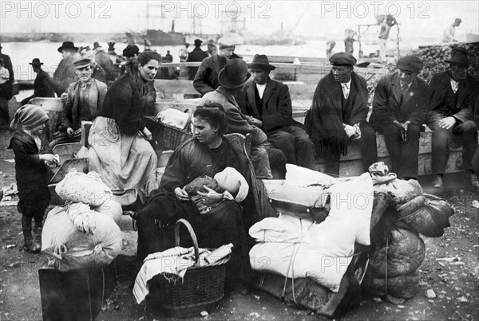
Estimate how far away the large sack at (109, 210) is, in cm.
402.3
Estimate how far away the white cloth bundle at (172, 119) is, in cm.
512.9
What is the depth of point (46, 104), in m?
5.930
